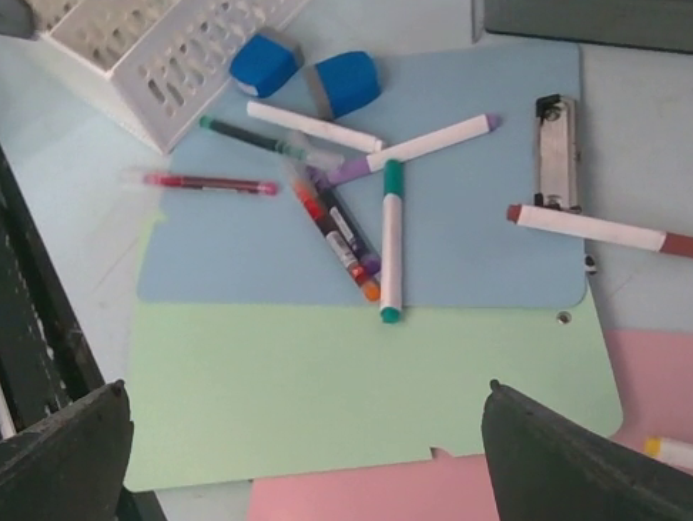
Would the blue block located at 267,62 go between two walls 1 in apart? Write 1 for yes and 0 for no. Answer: 0
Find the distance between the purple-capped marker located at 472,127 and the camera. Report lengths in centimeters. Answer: Approximately 42.5 cm
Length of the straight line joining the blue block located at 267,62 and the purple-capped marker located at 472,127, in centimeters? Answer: Approximately 17.5 cm
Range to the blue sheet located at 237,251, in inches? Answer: Approximately 17.7 in
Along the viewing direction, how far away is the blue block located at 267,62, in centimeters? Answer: Approximately 48.7 cm
